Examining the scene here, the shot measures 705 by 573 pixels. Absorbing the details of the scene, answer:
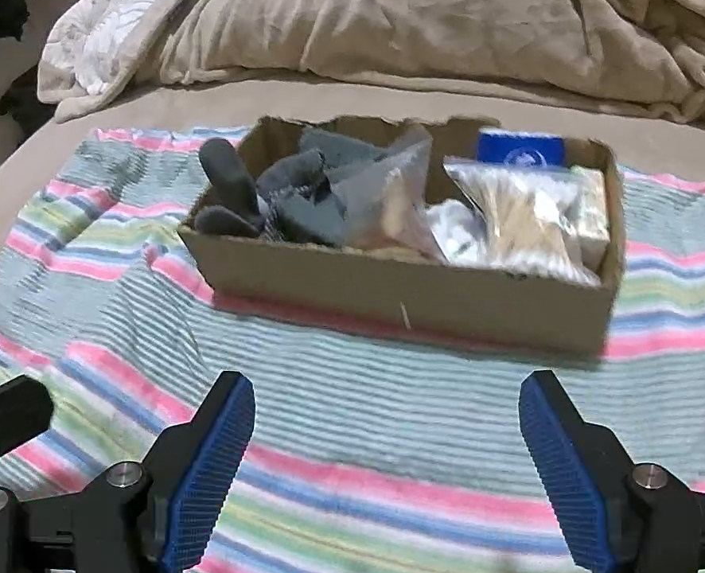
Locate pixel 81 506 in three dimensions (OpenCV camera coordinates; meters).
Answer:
(-0.048, 0.040, 0.071)

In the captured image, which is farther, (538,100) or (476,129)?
(538,100)

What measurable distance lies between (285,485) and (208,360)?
0.311ft

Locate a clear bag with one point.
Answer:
(395, 197)

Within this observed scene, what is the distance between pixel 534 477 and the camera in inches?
8.99

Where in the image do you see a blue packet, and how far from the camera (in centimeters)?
[519, 151], 28.1 centimeters

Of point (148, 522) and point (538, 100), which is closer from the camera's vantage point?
point (148, 522)

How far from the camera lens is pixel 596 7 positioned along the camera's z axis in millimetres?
388

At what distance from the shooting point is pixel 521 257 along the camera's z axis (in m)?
0.235

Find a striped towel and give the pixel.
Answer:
(395,428)

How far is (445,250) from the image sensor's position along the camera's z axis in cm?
28.6

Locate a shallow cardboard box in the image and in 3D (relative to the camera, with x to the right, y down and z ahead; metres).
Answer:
[418, 297], at (0.035, 0.006, 0.257)

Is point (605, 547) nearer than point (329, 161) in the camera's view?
Yes

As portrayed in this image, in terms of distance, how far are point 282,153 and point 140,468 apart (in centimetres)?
32.3

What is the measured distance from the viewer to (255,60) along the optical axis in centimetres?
58.8

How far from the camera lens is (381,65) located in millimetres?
528

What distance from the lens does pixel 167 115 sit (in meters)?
0.593

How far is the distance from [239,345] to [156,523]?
23.9 cm

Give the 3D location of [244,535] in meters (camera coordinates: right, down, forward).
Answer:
(-0.064, 0.146, 0.255)

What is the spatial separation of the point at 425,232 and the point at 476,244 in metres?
0.034

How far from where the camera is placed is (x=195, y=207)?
30.3 centimetres
